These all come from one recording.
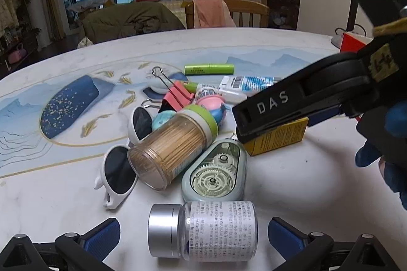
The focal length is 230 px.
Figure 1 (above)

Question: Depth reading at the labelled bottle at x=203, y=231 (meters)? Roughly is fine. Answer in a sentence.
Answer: That's 0.14 metres.

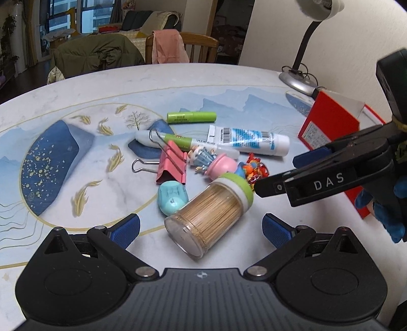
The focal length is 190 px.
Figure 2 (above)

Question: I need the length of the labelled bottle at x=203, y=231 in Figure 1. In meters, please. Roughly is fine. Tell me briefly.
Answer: 0.07 metres end to end.

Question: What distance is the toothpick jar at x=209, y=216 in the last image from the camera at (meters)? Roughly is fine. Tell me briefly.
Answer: About 0.15 metres.

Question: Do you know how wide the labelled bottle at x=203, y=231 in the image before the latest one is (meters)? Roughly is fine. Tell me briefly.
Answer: 0.04 metres or so.

